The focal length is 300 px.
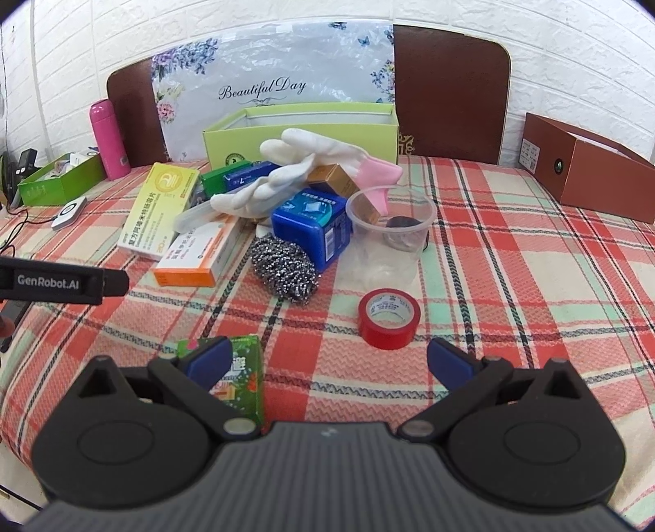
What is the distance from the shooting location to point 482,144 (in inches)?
18.90

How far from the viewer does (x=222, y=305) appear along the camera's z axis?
24.7 centimetres

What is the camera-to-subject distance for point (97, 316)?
23.6cm

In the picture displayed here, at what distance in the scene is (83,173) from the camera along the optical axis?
50.6cm

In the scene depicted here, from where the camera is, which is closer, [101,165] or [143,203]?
[143,203]

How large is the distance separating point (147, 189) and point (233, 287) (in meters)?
0.176

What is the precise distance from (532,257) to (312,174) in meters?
0.253

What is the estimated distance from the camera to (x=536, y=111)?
0.433 metres

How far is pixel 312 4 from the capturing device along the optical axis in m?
0.389

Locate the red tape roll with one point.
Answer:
(389,318)

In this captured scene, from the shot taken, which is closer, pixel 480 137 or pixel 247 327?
pixel 247 327

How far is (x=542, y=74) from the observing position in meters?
0.383

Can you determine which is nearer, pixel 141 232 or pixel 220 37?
pixel 141 232

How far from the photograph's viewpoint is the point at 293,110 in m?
0.494

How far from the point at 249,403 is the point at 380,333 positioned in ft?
0.326

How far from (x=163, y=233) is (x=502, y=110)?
1.859 ft

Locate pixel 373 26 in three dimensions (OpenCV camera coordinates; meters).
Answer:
(0.076, -0.397, 0.388)

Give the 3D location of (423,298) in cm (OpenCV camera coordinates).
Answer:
(8.2, 2.8, 25.0)
